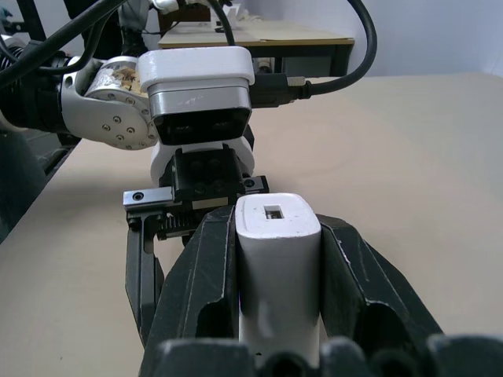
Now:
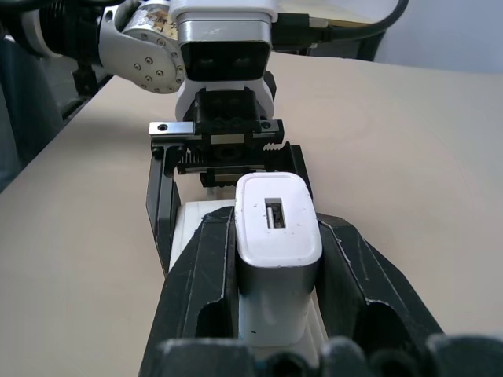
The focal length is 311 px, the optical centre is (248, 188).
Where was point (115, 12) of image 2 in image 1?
[75, 76]
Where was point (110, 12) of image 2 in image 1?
[69, 77]
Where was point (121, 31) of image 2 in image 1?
[84, 94]
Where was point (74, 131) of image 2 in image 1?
[45, 201]
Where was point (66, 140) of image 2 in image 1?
[37, 213]
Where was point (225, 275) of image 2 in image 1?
on the gripper
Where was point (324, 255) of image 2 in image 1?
on the gripper
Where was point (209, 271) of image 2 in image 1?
on the gripper
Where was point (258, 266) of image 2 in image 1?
moved
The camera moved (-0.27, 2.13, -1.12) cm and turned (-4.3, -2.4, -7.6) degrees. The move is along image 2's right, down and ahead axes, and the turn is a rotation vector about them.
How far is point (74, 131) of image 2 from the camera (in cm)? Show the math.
Match in image 1: (45, 201)
Lens distortion: small
Corrected for the turn = (45, 201) rotated by (4.3, 2.4, 7.6) degrees = (64, 152)
Shift in y = 152 - 131 = 21 px
Pixels from centre = 152 - 188 = -36 px
Depth = (focal length × move down - pixels from centre × move ahead) / shift = (311 × 2.13 - (-36) × (-1.12)) / 21 = (662.43 - 40.32) / 21 = 622.11 / 21 = 29.6 cm
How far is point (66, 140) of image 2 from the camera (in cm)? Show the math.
Match in image 1: (37, 213)
Lens distortion: small
Corrected for the turn = (37, 213) rotated by (4.3, 2.4, 7.6) degrees = (56, 163)
Shift in y = 163 - 140 = 23 px
Pixels from centre = 163 - 188 = -25 px
Depth = (focal length × move down - pixels from centre × move ahead) / shift = (311 × 2.13 - (-25) × (-1.12)) / 23 = (662.43 - 28) / 23 = 634.43 / 23 = 27.6 cm
